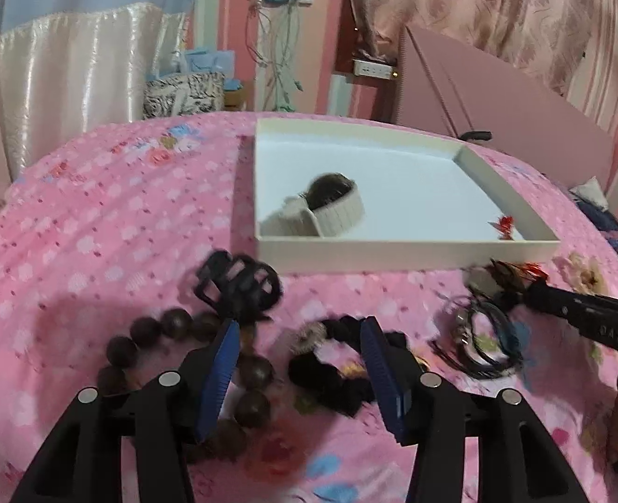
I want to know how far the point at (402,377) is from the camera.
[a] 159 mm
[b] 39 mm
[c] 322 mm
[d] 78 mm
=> [d] 78 mm
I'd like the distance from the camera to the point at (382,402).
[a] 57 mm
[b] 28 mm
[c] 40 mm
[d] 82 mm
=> [d] 82 mm
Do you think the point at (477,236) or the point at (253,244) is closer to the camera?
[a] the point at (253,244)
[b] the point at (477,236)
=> [a] the point at (253,244)
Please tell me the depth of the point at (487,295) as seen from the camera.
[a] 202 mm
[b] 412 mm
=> [a] 202 mm
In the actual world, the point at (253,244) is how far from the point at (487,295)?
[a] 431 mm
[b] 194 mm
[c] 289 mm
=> [b] 194 mm
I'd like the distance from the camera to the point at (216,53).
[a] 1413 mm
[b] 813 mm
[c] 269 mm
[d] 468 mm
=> [b] 813 mm
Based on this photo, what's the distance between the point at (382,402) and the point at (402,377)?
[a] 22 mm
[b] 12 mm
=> [b] 12 mm
